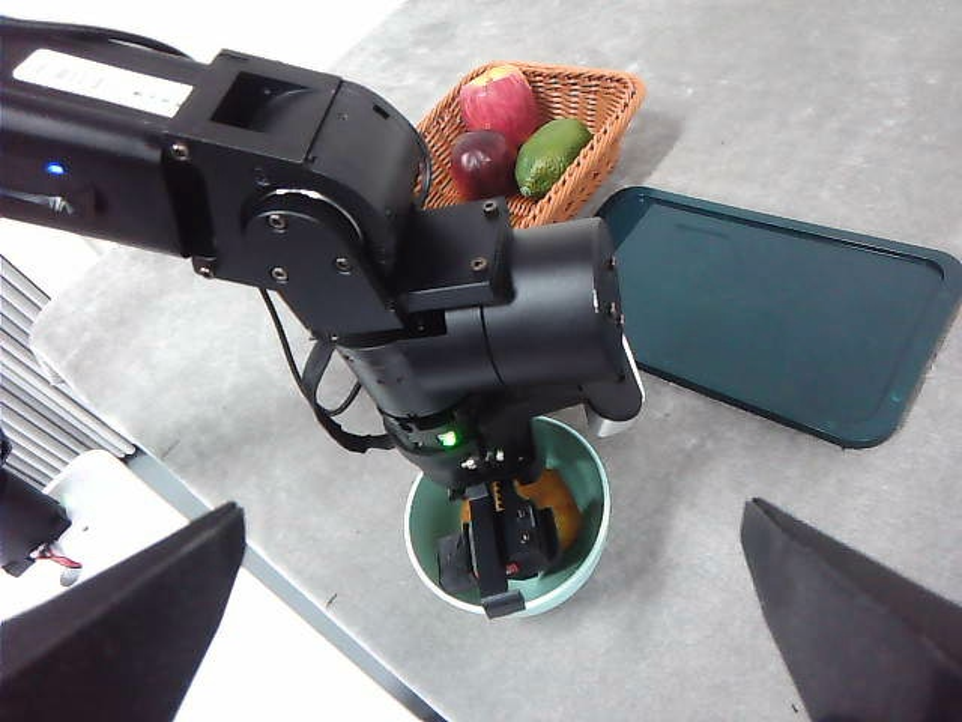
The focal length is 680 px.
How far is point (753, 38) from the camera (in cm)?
66.6
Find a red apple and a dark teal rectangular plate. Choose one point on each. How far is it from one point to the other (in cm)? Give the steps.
Red apple: pixel (496, 101), depth ≈ 60.1 cm
Dark teal rectangular plate: pixel (806, 324), depth ≈ 45.3 cm
Gap across the image ≈ 29.0 cm
Depth gap = 60.1 − 45.3 = 14.8 cm
Total distance = √(gap across the image² + depth gap²) = √(29.0² + 14.8²) = 32.6 cm
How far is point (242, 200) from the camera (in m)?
0.21
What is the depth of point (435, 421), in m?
0.29
